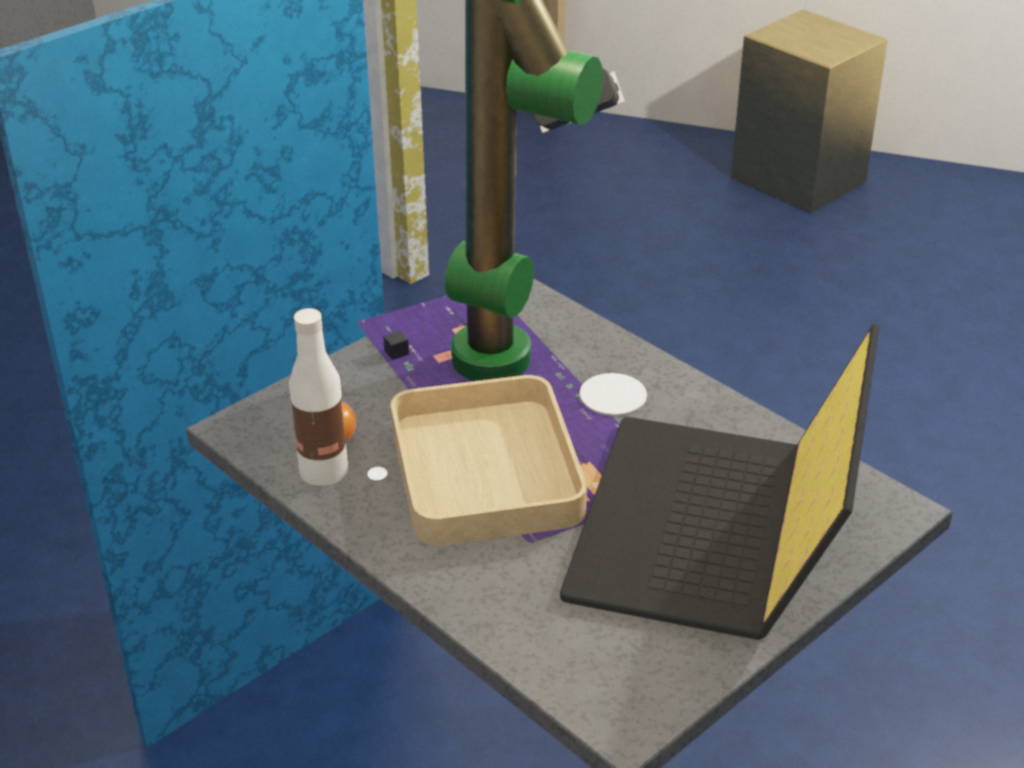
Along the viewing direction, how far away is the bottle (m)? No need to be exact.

1.8 meters

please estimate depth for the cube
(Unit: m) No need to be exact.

2.0 meters

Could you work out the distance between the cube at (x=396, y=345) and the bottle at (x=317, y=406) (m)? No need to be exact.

0.3 meters

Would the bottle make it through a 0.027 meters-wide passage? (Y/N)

N

